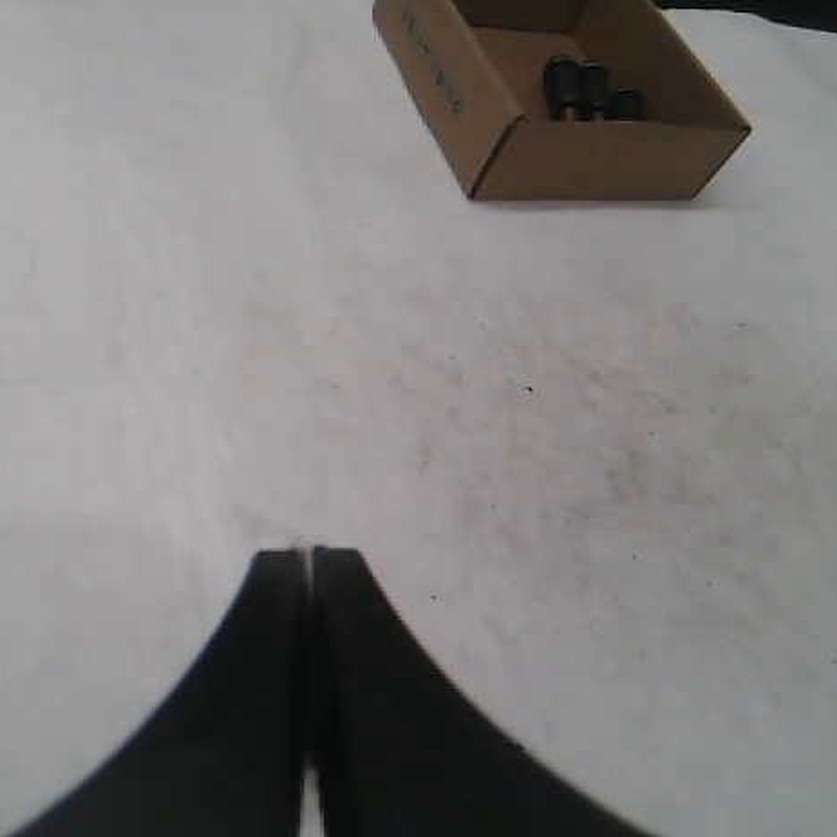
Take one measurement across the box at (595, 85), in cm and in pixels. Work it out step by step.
Real size ≈ 16.1 cm
Endpoints: (405, 85), (720, 85)
Size in pixels = 720 − 405 = 315 px
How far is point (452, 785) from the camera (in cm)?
6.6
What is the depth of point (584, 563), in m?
0.32
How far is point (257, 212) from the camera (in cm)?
37.9
